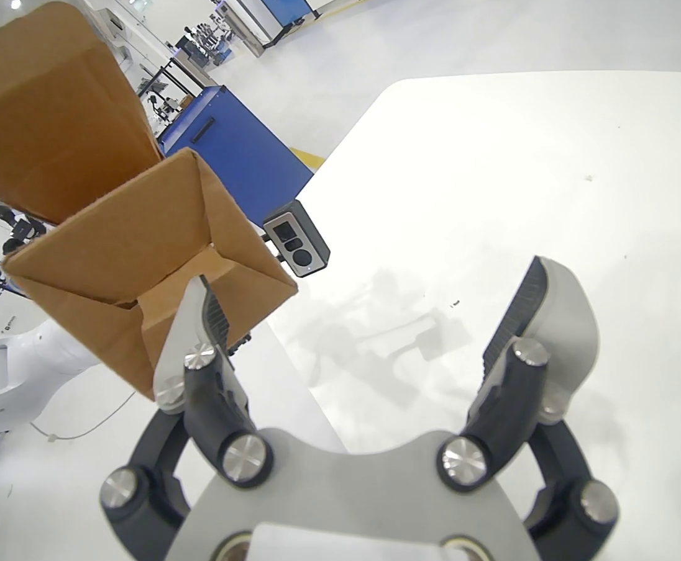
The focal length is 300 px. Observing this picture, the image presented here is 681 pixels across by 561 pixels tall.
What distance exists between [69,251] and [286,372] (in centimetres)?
133.0

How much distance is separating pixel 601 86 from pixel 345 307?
46.4 cm

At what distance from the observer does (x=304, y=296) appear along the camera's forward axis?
513 millimetres

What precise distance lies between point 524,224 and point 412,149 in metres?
0.266

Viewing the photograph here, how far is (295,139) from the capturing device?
273.9 centimetres

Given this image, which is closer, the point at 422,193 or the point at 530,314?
the point at 530,314

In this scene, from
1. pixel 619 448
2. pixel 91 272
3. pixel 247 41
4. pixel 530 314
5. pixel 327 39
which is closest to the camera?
pixel 530 314

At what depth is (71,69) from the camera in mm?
112

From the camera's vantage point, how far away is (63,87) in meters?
0.114

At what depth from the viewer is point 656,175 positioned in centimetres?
27.8

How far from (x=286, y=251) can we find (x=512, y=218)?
0.908ft

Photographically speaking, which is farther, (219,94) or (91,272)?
(219,94)

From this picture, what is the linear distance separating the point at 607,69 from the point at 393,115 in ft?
4.238

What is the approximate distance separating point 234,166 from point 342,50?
287.4 centimetres

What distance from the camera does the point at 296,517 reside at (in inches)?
2.09

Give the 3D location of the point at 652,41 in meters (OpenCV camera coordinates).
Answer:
(1.339, -1.021, 1.051)

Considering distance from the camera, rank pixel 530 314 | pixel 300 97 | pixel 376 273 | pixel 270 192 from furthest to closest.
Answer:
pixel 300 97
pixel 270 192
pixel 376 273
pixel 530 314

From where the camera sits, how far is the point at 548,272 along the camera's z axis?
0.081 m

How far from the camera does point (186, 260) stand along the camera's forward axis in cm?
13.8

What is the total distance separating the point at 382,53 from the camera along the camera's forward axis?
100.70 inches

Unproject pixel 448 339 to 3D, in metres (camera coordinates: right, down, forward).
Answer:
(0.125, 0.067, 0.337)

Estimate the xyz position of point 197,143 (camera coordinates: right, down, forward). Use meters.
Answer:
(-0.625, -0.605, 1.272)

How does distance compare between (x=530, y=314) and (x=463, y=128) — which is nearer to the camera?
(x=530, y=314)
